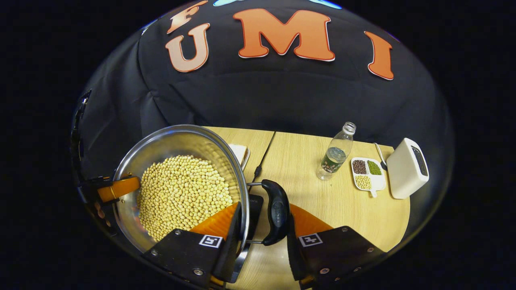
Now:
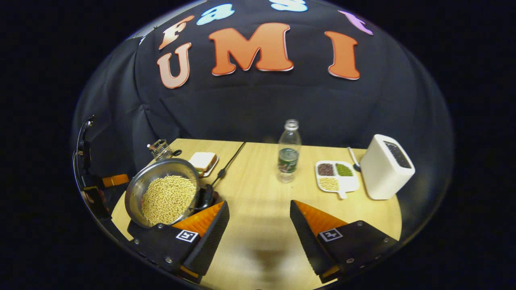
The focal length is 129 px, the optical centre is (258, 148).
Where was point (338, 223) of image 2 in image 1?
on the gripper
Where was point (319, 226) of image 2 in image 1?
on the gripper
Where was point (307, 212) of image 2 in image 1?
on the gripper
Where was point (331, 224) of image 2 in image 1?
on the gripper
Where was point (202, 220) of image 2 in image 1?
on the gripper
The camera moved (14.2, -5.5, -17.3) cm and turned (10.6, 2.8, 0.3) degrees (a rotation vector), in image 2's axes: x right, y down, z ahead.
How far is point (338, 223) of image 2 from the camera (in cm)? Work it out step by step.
Same point in image 1: it moves with the camera, so can't triangulate
Depth: about 7.4 cm
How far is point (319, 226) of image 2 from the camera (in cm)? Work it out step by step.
Same point in image 1: it moves with the camera, so can't triangulate
Depth: about 7.6 cm
